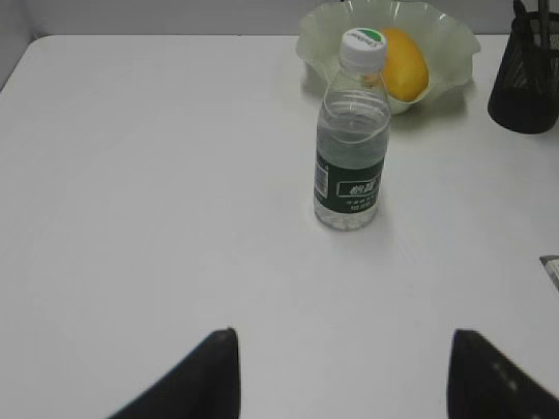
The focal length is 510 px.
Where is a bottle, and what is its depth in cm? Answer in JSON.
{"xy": [353, 154], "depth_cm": 39.4}
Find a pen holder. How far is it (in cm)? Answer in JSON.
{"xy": [537, 66], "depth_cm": 51.2}
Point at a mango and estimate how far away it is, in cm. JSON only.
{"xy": [404, 62], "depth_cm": 55.6}
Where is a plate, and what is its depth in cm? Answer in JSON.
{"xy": [457, 47], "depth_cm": 60.2}
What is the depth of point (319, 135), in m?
0.403
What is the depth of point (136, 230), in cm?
44.7
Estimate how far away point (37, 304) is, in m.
0.393
